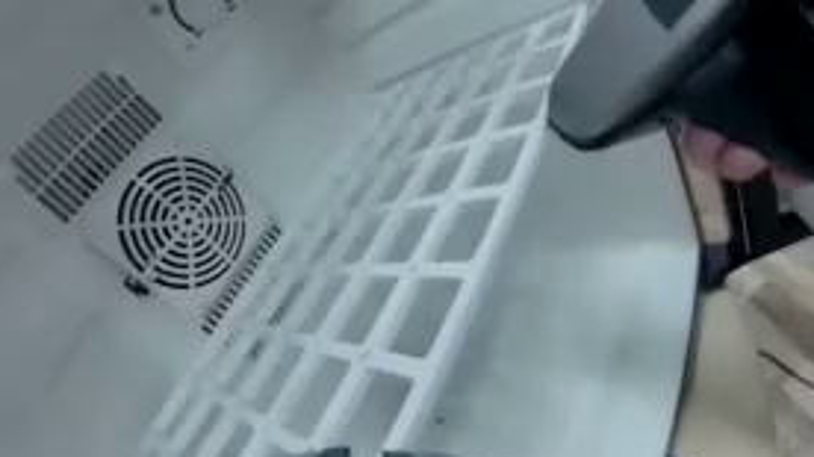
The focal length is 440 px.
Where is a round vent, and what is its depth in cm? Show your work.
Position in the image: (181, 207)
Edge pixels: (182, 157), (182, 290)
Span in the image = 290 - 157 = 133 px
Physical span: about 8.2 cm
Depth = focal length * physical span / span in the image = 440 * 8.2 / 133 = 27.1 cm
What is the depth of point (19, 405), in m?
0.195
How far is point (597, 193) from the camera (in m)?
0.314
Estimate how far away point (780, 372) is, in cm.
78.0
